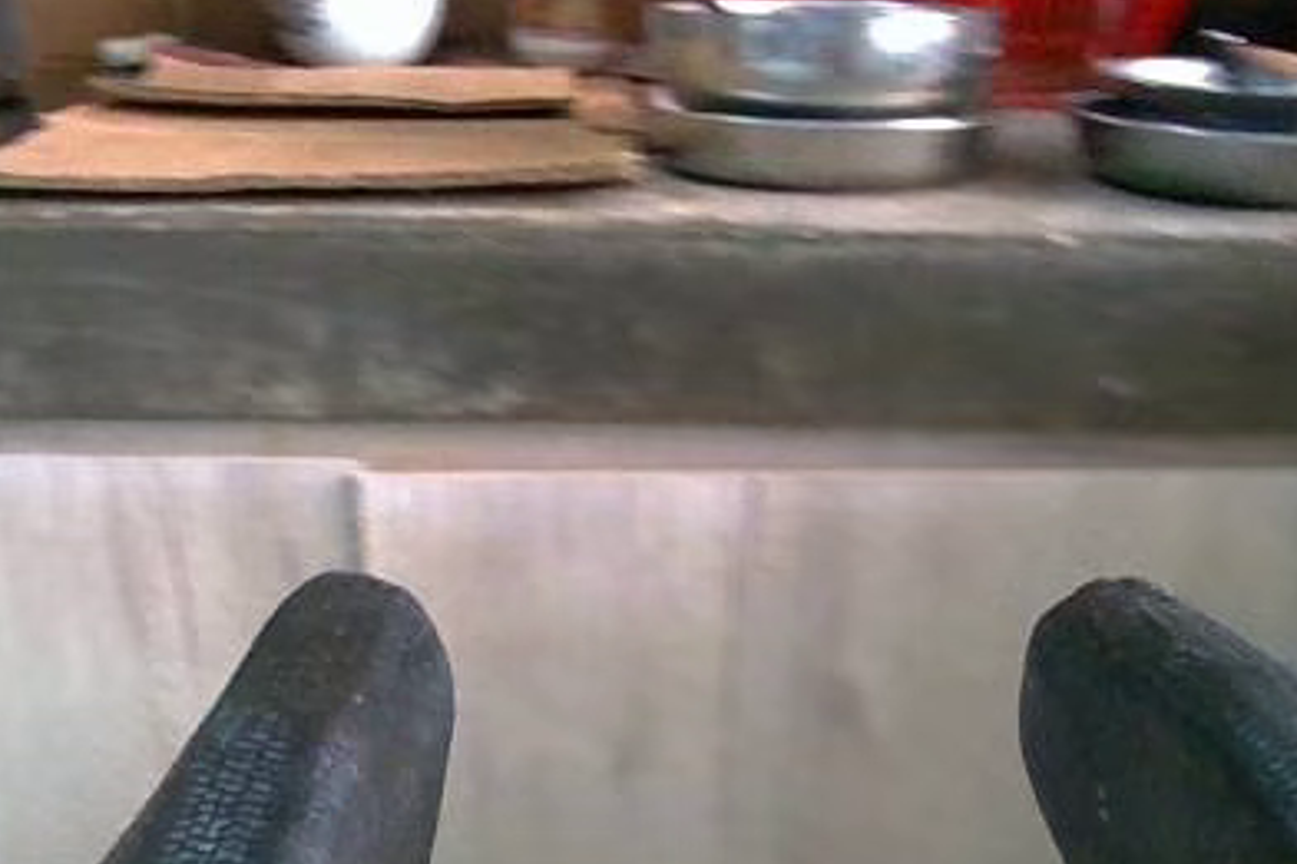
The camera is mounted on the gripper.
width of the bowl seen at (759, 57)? ~42 millimeters.
